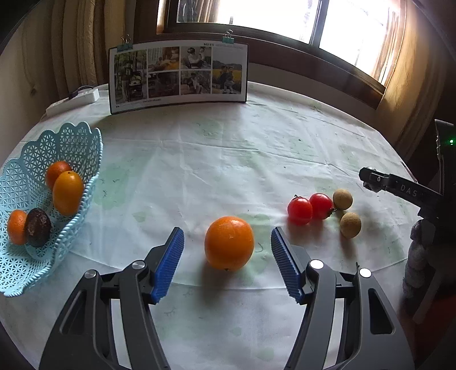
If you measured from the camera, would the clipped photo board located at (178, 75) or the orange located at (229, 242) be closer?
The orange
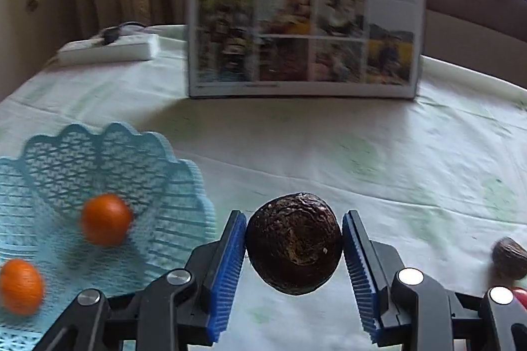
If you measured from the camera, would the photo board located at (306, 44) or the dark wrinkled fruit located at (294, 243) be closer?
The dark wrinkled fruit
